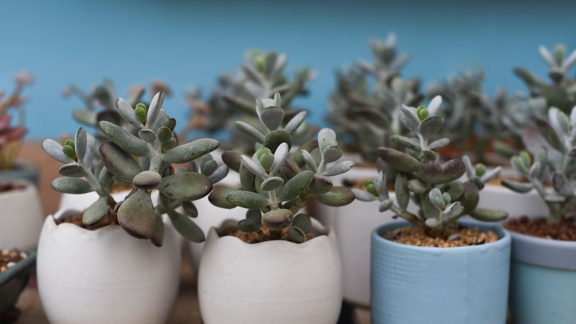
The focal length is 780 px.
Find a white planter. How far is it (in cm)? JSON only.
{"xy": [106, 275], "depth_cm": 45.2}
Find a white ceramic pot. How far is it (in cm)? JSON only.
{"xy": [271, 280], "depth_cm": 44.4}
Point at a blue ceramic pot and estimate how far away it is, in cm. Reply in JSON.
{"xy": [439, 281], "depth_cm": 45.5}
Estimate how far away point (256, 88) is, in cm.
61.4
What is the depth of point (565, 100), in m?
0.585
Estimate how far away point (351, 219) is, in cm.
56.2
